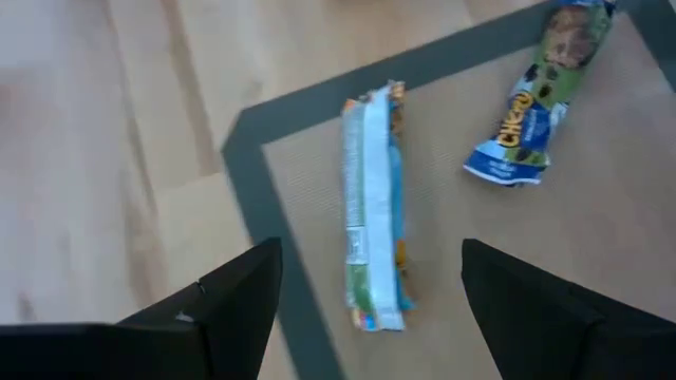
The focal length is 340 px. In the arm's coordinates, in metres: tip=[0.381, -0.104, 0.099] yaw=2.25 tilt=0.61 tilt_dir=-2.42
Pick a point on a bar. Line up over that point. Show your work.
Bar: pixel (372, 206)
Going straight down, the gripper lands at: (365, 263)
Error right in the picture ≈ 0.004 m
Error up in the picture ≈ 0.029 m
Picture right, in the arm's axes = (cos(yaw), sin(yaw)) = (cos(2.25), sin(2.25)) = (-0.628, 0.778)
Picture up, in the arm's axes = (-sin(yaw), cos(yaw)) = (-0.778, -0.628)
Move = error right × picture right + error up × picture up = 0.004 × (-0.628, 0.778) + 0.029 × (-0.778, -0.628) = (-0.025, -0.015) m
New position = tip + move = (0.381, -0.104) + (-0.025, -0.015) = (0.356, -0.119) m
Distance to move = √((-0.025)² + (-0.015)²) = 0.029 m
Lined up before moving (within 0.02 m)? 0.029 ≥ 0.02, so no
